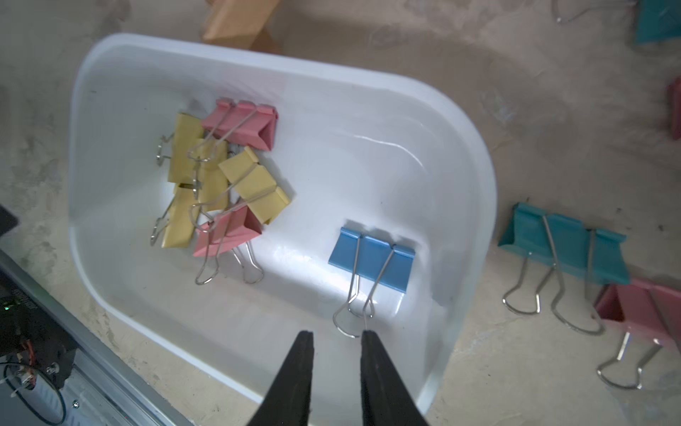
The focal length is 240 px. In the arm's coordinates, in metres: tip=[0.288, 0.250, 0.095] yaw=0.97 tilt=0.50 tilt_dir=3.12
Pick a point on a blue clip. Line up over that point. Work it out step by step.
Blue clip: pixel (372, 258)
Spot straight below the gripper: (369, 280)
Gap right in the image ~ 0.003 m
Gap up in the image ~ 0.018 m
Image right, in the arm's axes = (cos(yaw), sin(yaw)) = (cos(0.97), sin(0.97)) = (0.565, 0.825)
Image up, in the arm's axes = (-sin(yaw), cos(yaw)) = (-0.825, 0.565)
Move = gap right * image right + gap up * image up = 0.003 * (0.565, 0.825) + 0.018 * (-0.825, 0.565) = (-0.013, 0.013) m
Goal = tip + move = (0.288, 0.250) + (-0.013, 0.013) = (0.275, 0.263) m
Distance to move = sqrt((-0.013)**2 + 0.013**2) = 0.018 m
Lined up to begin with (within 0.02 m)? 0.018 < 0.02, so yes
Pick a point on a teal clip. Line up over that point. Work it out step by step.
Teal clip: pixel (563, 243)
Spot straight below the gripper: (369, 280)
Gap right in the image ~ 0.104 m
Gap up in the image ~ 0.035 m
Image right, in the arm's axes = (cos(yaw), sin(yaw)) = (cos(0.97), sin(0.97)) = (0.565, 0.825)
Image up, in the arm's axes = (-sin(yaw), cos(yaw)) = (-0.825, 0.565)
Move = gap right * image right + gap up * image up = 0.104 * (0.565, 0.825) + 0.035 * (-0.825, 0.565) = (0.030, 0.106) m
Goal = tip + move = (0.288, 0.250) + (0.030, 0.106) = (0.318, 0.356) m
Distance to move = sqrt(0.030**2 + 0.106**2) = 0.110 m
Lined up to begin with (within 0.02 m)? 0.110 >= 0.02, so no
